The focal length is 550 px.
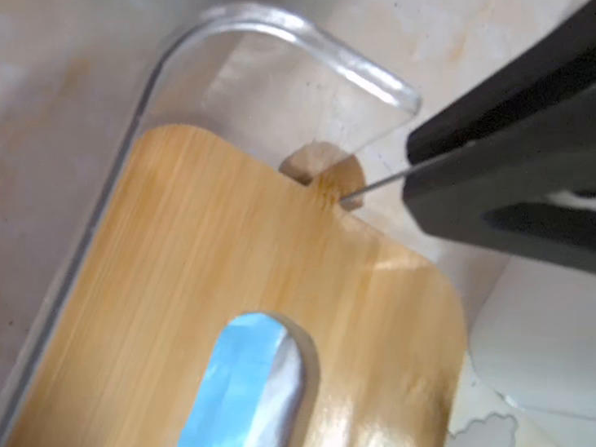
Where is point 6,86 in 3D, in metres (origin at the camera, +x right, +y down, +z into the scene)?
(-0.101, -0.045, 0.173)

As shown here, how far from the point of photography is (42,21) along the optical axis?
184mm

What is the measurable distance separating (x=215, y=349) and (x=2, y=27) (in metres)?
0.134

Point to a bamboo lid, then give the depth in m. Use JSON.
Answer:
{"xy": [177, 260], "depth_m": 0.126}

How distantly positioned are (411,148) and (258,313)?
0.162ft

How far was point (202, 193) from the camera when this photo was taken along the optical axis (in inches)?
5.17

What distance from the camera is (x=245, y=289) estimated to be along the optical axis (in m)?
0.134

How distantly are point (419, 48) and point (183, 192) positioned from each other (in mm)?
175

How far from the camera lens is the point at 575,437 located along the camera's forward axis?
0.834 feet

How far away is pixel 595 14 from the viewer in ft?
0.345

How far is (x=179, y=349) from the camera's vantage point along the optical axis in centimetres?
12.4

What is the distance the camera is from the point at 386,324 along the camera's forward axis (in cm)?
15.5

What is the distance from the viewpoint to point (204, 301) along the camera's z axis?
0.421 ft

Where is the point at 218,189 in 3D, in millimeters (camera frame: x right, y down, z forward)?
(-20, -8, 134)
